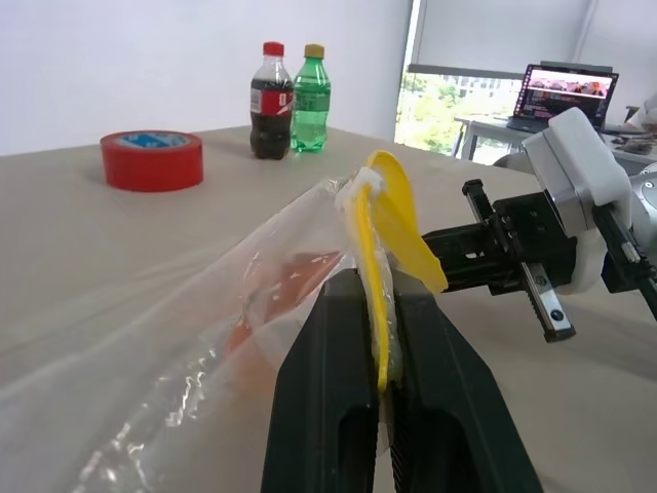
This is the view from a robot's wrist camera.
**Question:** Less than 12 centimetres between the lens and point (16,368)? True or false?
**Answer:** false

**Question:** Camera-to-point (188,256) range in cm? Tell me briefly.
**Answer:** About 31.9 centimetres from the camera.

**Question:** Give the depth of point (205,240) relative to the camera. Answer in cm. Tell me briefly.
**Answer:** Somewhere near 34.6 centimetres.

